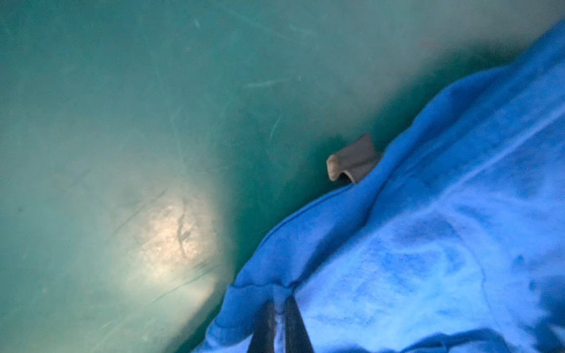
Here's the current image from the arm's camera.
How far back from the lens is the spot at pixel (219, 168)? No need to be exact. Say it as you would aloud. Eight centimetres.
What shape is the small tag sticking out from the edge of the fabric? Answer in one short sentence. It is a small, roughly rectangular strip that curls over at its free end.
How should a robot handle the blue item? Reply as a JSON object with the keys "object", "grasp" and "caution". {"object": "blue cloth", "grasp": "pinch a fold or edge of the fabric between the fingertips", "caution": "lift slowly, since it is soft and can bunch up or slip"}
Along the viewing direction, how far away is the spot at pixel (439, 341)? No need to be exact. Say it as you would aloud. Twelve centimetres.
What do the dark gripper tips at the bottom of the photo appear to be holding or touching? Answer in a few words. The edge of the blue cloth
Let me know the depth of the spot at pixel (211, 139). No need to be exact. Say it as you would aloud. Eight centimetres.
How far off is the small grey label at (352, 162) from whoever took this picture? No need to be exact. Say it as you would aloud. Eight centimetres.
